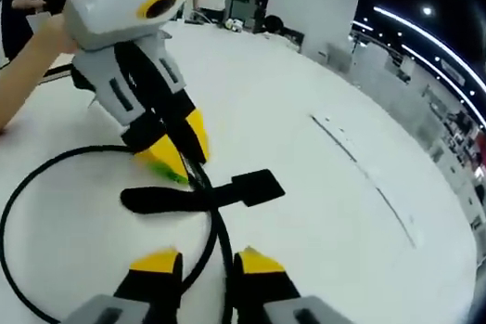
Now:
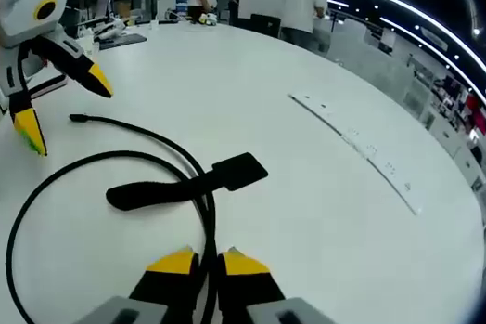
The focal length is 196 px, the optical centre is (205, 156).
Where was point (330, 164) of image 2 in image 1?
[343, 191]
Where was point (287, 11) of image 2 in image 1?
[311, 27]
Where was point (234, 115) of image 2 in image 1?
[255, 129]
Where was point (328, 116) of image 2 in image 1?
[346, 141]
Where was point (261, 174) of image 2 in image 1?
[278, 192]
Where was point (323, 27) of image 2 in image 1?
[345, 47]
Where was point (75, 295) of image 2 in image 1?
[75, 292]
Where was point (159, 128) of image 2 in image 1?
hidden
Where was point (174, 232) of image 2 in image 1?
[187, 242]
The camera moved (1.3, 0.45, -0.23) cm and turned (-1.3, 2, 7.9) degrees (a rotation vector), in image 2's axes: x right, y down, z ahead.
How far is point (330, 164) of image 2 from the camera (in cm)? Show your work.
Same point in image 1: (343, 191)
Lens distortion: too large to triangulate
Estimated depth ≈ 18.9 cm
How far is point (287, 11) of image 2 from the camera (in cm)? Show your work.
Same point in image 1: (311, 27)
Lens distortion: too large to triangulate
Estimated depth ≈ 190.4 cm
